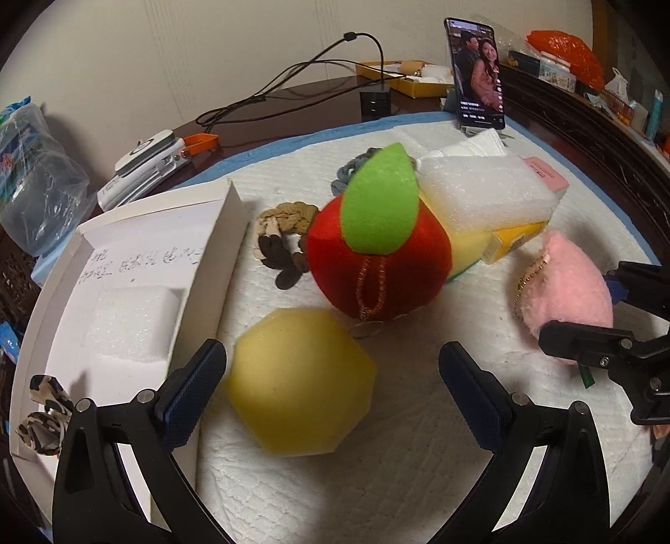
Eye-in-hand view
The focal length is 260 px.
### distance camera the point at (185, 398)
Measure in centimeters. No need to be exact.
Around 7 cm.

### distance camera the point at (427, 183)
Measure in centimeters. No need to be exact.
Around 14 cm.

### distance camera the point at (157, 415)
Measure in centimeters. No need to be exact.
Around 6 cm.

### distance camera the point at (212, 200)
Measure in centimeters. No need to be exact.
Around 18 cm.

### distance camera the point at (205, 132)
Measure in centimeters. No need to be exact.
Around 39 cm.

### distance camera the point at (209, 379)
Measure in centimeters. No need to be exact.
Around 9 cm.

